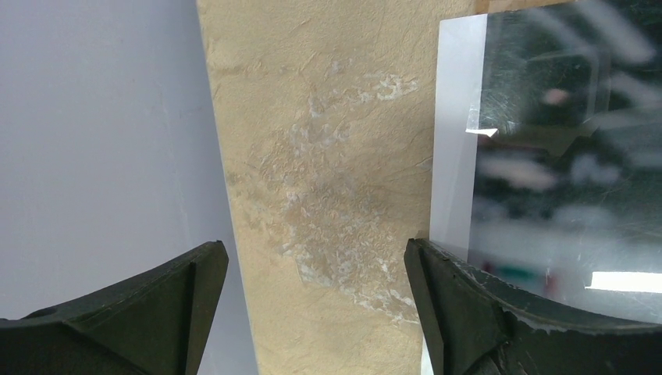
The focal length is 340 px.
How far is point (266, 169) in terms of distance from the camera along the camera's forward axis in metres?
0.191

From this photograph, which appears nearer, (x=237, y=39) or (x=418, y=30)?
(x=418, y=30)

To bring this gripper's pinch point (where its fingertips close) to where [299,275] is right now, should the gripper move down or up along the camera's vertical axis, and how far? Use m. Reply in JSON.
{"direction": "down", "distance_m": 0.024}

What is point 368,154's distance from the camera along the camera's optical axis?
6.08 inches

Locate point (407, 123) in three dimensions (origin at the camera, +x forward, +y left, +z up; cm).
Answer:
(14.2, -3.0, 2.8)

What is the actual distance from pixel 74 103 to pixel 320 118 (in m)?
0.135

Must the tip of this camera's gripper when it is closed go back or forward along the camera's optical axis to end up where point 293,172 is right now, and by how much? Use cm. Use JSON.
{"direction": "forward", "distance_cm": 3.3}

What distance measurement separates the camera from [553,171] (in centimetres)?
11.4

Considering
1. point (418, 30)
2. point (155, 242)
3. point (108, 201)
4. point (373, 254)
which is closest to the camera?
point (418, 30)

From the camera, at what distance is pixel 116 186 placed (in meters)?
0.198

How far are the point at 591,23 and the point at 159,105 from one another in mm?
227

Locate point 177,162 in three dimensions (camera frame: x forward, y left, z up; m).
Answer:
(0.231, 0.109, 0.019)

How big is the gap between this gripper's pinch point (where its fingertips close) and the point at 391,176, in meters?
0.045

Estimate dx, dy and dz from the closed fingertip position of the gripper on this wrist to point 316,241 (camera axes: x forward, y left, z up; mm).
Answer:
(35, 3, -3)

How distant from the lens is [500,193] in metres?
0.125

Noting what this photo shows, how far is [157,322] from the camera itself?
89mm

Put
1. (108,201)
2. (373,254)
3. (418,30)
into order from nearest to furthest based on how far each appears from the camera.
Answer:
(418,30) < (373,254) < (108,201)

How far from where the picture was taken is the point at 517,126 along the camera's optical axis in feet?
0.382

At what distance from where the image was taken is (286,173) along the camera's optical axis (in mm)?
184

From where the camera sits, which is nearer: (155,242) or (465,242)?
(465,242)

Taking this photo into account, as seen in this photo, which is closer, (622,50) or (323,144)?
(622,50)

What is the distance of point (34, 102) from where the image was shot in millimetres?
166

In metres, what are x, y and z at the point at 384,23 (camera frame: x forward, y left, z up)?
(0.137, -0.020, 0.069)

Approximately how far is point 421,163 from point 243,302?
16.9 cm

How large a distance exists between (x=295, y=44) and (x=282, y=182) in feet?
0.235

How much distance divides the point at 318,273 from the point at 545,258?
0.364 ft

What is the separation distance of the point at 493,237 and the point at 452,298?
0.137 ft
